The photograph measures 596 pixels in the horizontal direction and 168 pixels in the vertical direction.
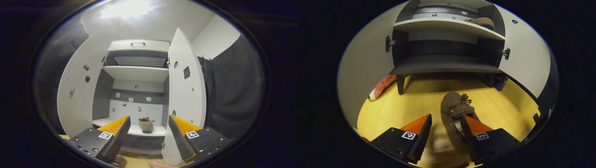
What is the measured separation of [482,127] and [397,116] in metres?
0.227

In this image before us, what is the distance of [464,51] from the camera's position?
0.476 meters

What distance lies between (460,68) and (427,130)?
0.227 m

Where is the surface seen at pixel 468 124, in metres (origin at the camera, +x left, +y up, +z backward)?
(-0.035, -0.071, -0.101)

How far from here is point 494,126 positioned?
177mm

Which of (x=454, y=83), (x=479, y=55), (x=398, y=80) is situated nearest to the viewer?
(x=398, y=80)

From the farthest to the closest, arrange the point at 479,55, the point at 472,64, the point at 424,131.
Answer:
the point at 479,55 → the point at 472,64 → the point at 424,131

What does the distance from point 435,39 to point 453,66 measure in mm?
300

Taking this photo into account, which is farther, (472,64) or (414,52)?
(414,52)

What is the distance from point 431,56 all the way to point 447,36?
19.0 cm

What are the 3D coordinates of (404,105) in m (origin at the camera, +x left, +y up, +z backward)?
(0.146, -0.079, -0.216)

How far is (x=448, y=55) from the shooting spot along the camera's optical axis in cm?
41.7

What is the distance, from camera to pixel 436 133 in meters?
0.151

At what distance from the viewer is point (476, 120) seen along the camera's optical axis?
11.1 cm

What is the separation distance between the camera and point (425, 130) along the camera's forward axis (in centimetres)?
9.0

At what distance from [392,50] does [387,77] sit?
0.505 feet

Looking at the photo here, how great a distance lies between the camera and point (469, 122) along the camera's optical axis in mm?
106

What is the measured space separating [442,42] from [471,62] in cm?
25.0

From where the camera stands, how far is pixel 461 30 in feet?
0.923

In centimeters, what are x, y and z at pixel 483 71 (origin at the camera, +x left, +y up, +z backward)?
(-15.1, 6.4, -27.0)

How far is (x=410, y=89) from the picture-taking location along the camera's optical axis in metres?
0.290

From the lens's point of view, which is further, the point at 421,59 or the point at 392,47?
the point at 421,59

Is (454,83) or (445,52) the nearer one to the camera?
(454,83)
